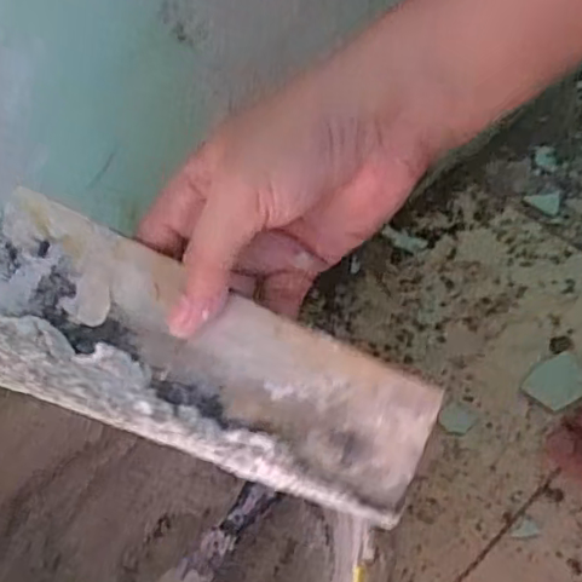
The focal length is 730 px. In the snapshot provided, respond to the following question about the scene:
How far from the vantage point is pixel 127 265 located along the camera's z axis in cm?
31.1

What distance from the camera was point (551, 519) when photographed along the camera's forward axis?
584 millimetres

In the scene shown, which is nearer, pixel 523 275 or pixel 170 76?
pixel 170 76

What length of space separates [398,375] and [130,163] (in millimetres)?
238

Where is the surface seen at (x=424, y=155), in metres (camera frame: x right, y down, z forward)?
(0.052, -0.053, 0.291)

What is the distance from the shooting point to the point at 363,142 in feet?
0.942

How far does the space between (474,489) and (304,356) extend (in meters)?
0.375

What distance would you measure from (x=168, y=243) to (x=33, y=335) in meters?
0.069

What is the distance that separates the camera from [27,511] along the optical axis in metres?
0.525

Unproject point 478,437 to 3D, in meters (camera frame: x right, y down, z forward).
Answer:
(0.159, 0.125, 0.625)

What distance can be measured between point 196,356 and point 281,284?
5.1 centimetres

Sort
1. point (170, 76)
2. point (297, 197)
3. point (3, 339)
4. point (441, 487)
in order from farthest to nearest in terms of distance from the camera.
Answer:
point (441, 487) > point (170, 76) > point (3, 339) > point (297, 197)

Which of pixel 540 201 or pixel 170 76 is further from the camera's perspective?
pixel 540 201

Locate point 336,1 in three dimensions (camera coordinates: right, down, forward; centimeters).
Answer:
(3.0, -19.1, 48.7)

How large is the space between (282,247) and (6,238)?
4.96 inches

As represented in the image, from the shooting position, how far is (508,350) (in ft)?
2.214

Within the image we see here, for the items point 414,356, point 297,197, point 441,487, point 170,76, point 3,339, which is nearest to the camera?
point 297,197

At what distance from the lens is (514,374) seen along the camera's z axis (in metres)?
0.658

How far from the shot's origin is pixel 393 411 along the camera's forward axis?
0.273 metres

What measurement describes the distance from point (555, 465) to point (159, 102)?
426 millimetres

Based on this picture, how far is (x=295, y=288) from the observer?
0.318 meters

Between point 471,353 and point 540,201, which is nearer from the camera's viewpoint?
point 471,353

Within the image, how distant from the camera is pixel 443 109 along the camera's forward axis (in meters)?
0.285
